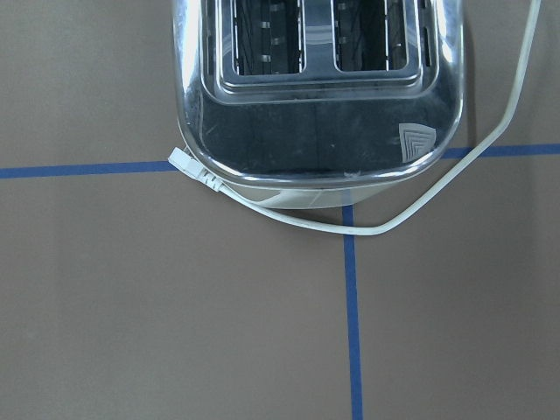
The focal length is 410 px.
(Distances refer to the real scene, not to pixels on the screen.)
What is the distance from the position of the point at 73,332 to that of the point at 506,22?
0.520 metres

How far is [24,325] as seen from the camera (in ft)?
1.291

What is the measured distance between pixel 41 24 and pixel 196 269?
0.297 metres

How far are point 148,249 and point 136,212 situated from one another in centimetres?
3.9

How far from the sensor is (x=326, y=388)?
382 millimetres

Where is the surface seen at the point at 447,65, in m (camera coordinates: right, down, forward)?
(0.088, -0.077, 0.213)

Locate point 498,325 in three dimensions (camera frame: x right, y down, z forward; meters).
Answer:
(0.206, 0.107, 0.382)

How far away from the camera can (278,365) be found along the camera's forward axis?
15.14 inches

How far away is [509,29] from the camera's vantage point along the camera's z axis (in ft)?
1.307

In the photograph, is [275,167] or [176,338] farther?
[176,338]

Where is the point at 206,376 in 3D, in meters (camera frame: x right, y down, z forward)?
(-0.069, 0.157, 0.386)

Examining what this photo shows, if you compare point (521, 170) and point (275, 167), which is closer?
point (275, 167)

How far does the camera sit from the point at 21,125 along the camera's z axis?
1.334 ft

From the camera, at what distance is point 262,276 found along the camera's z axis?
0.390 metres

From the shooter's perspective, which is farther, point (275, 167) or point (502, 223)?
point (502, 223)

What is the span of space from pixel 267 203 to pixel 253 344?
143 mm

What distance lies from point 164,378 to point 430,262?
0.276 m

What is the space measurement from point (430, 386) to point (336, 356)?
3.59 inches

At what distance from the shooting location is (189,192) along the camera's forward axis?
15.66 inches

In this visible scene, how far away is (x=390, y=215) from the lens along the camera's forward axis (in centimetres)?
39.1

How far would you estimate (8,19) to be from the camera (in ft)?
1.359
